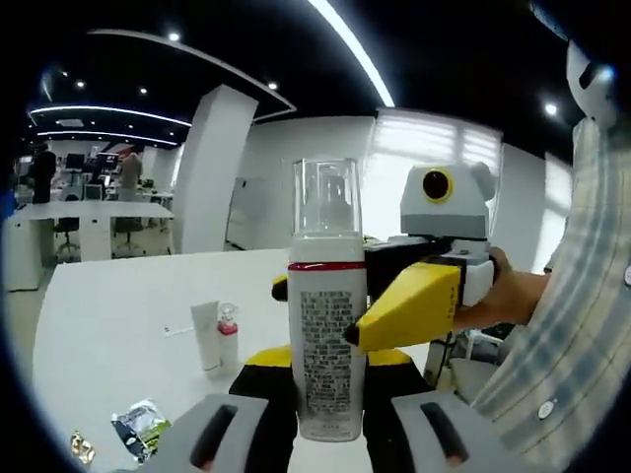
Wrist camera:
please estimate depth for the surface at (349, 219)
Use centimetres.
7.9

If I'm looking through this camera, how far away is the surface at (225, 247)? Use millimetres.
3566

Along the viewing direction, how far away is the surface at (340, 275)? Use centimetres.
7.5

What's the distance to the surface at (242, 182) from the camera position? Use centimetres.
334.0

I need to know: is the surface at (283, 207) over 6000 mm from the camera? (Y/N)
N

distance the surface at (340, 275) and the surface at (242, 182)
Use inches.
148.4

